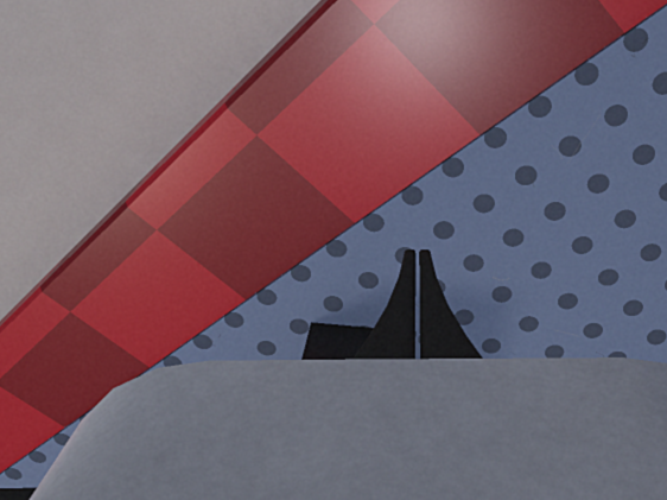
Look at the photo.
The distance from the fingertips to the point at [488, 324] is 15.9cm.
The depth of the point at [519, 36] is 24.1cm.
The sideways and vertical offset from the gripper's axis to the point at [519, 36] is 3.4cm to the right and 2.7cm up.
